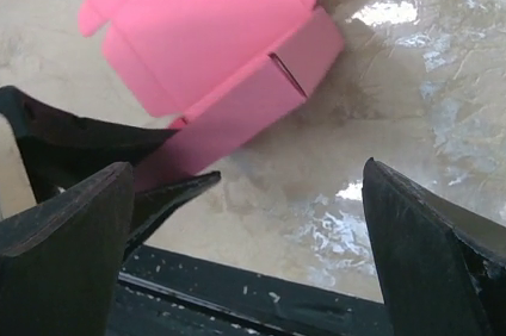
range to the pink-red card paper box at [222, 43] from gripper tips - 6.0 in
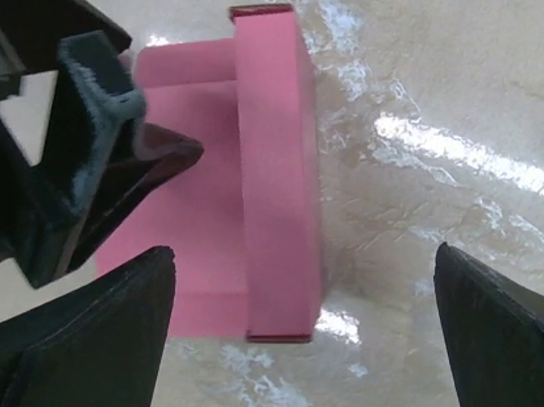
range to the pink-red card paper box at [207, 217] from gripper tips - 5.5 in
